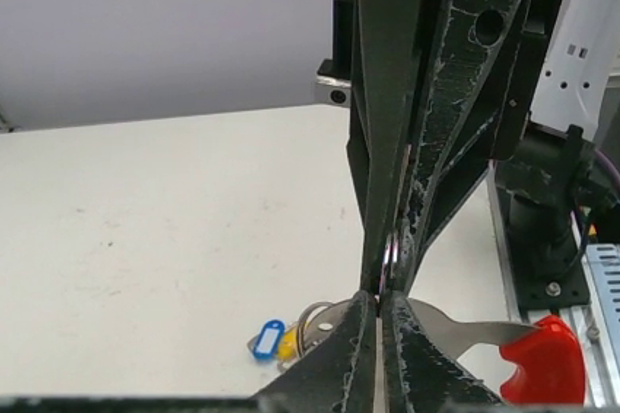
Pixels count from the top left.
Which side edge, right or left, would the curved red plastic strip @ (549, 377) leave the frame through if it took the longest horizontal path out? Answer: left
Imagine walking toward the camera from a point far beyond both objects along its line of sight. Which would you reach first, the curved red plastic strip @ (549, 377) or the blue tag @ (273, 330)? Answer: the blue tag
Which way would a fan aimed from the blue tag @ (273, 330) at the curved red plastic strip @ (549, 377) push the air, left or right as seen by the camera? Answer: right
